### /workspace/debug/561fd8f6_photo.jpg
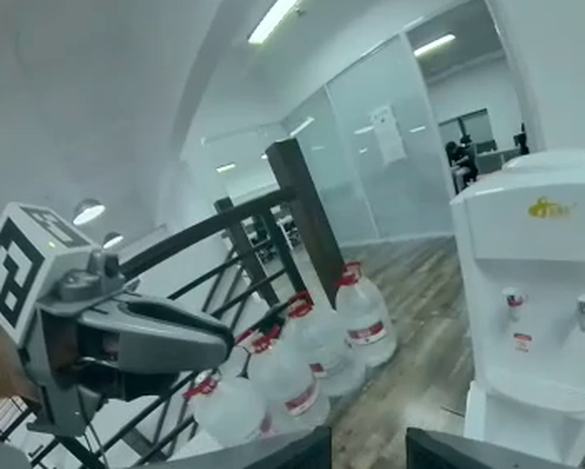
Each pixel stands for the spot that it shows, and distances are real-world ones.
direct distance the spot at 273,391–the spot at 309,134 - 3.58 m
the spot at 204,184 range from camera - 3.65 m
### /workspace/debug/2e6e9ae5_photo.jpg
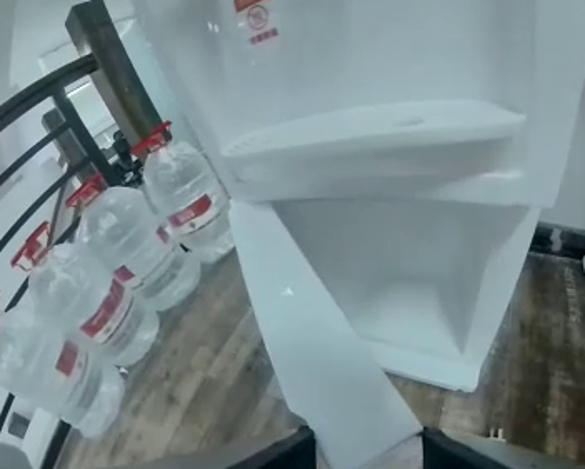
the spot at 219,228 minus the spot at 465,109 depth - 0.91 m
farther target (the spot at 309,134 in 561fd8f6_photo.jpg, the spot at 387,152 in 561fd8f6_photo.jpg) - the spot at 309,134 in 561fd8f6_photo.jpg
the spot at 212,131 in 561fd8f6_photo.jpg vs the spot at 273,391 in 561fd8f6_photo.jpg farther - the spot at 212,131 in 561fd8f6_photo.jpg
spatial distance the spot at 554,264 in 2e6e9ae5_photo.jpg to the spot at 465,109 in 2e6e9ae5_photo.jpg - 0.63 m
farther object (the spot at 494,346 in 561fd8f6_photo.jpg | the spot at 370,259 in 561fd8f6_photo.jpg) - the spot at 370,259 in 561fd8f6_photo.jpg
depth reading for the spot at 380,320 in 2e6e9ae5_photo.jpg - 0.44 m
